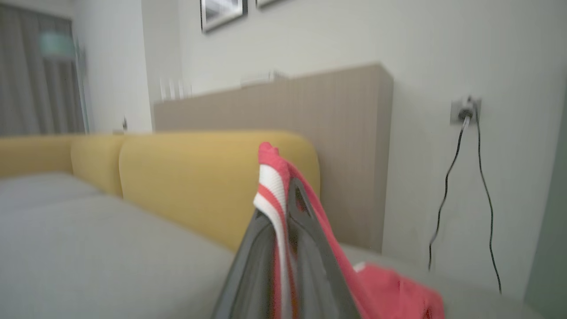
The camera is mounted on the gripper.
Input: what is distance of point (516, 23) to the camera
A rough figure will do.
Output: 62 cm.
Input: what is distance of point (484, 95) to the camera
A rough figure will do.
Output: 69 cm.
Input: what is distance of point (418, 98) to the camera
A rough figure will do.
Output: 81 cm.
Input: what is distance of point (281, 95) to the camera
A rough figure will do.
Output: 87 cm.
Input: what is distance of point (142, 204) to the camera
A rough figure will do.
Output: 102 cm.
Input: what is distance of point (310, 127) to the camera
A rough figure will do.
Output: 80 cm.
